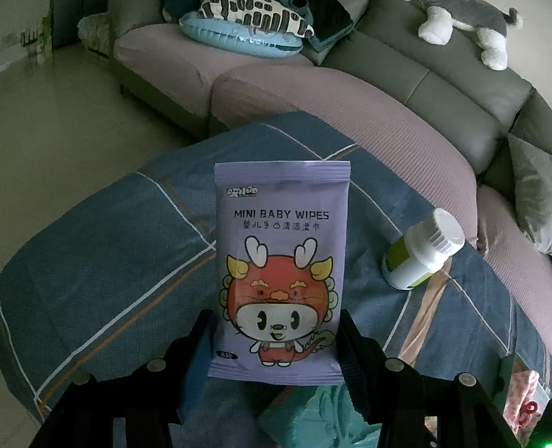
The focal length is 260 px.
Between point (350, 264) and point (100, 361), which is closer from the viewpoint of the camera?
point (100, 361)

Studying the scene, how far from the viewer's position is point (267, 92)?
56.5 centimetres

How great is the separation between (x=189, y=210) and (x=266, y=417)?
0.201 m

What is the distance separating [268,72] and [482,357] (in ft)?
2.515

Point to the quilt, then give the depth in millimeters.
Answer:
[102,263], 193 millimeters

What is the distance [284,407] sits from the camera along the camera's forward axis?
0.113 meters

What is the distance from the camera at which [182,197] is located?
0.262m

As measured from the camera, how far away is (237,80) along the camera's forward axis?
60.1cm

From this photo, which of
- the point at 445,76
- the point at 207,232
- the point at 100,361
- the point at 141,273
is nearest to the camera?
the point at 100,361

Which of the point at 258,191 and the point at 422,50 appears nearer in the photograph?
the point at 258,191

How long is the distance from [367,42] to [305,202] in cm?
108.3

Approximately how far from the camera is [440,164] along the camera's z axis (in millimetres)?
559

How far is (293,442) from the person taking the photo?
0.317 ft

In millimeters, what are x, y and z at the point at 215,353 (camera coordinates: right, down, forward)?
(-25, 53, 96)

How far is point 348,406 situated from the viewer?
0.363 ft

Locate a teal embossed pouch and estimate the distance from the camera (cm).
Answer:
(324, 437), 10.0 cm

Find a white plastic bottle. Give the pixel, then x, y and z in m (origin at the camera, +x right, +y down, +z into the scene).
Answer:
(421, 254), at (0.147, 0.027, 0.233)

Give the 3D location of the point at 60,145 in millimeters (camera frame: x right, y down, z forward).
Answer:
(-978, -393, 859)

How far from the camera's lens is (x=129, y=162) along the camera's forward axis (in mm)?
887

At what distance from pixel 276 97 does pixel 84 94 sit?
1402 mm
